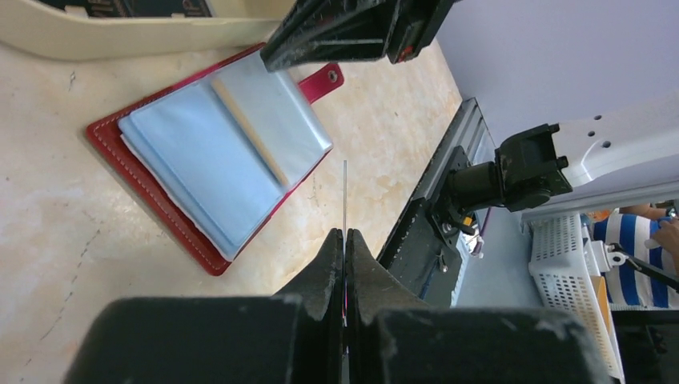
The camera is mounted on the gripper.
From this vantage point, how far off is the surface at (660, 256)? (Unit: cm) Answer in a sentence. The distance between the lens and the surface at (660, 256) is 125.2 centimeters.
At what distance from the camera does the surface at (319, 127) appear? (Unit: cm) Answer in a sentence. As far as I can tell, the surface at (319, 127) is 28.9 centimeters from the camera.
The surface at (133, 191) is how far from the camera? (Unit: cm) Answer in a sentence. The surface at (133, 191) sits 18.0 centimeters from the camera.
Can you measure the surface at (154, 245) to the surface at (319, 127)? (Unit: cm) Answer in a sentence. The surface at (154, 245) and the surface at (319, 127) sit about 15.6 centimeters from each other.
Depth-wise, the surface at (265, 28) or the surface at (130, 168): which comes first? Answer in a sentence. Of the surface at (265, 28) and the surface at (130, 168), the camera is closer to the surface at (130, 168).
